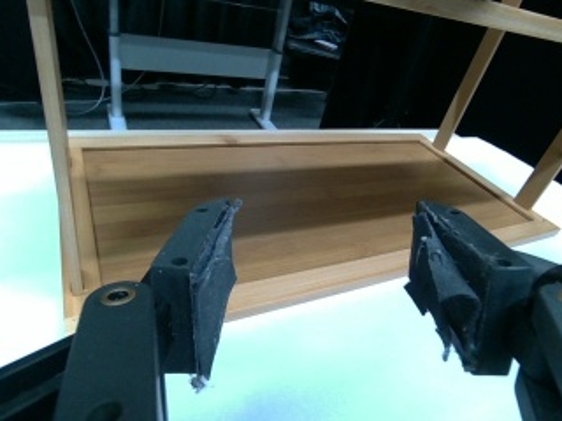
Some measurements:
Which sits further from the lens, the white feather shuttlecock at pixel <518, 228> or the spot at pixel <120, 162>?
I don't see a white feather shuttlecock.

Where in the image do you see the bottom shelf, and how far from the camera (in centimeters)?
<288, 197>, 35 centimeters

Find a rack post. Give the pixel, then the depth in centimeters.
<55, 132>, 16 centimeters

